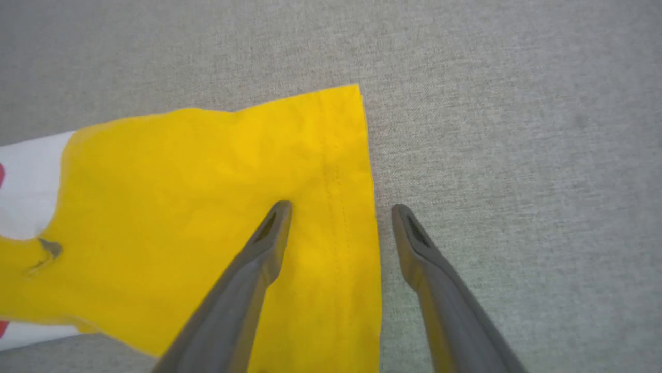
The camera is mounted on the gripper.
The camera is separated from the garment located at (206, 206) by 120 millimeters.
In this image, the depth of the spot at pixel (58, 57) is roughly 158 millimeters.
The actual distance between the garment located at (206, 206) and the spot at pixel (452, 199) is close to 109 millimeters.
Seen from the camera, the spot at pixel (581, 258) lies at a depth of 94 millimeters.
